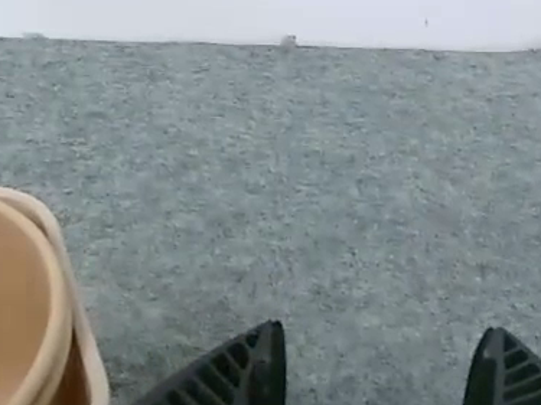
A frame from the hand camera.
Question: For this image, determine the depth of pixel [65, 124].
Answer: The estimated depth of pixel [65, 124] from the camera is 42.3 cm.

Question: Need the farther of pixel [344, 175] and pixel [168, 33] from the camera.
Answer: In this photo, of pixel [344, 175] and pixel [168, 33], the more distant one is pixel [168, 33].

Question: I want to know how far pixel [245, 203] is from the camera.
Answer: From the viewpoint of this photo, pixel [245, 203] is 38.0 cm away.

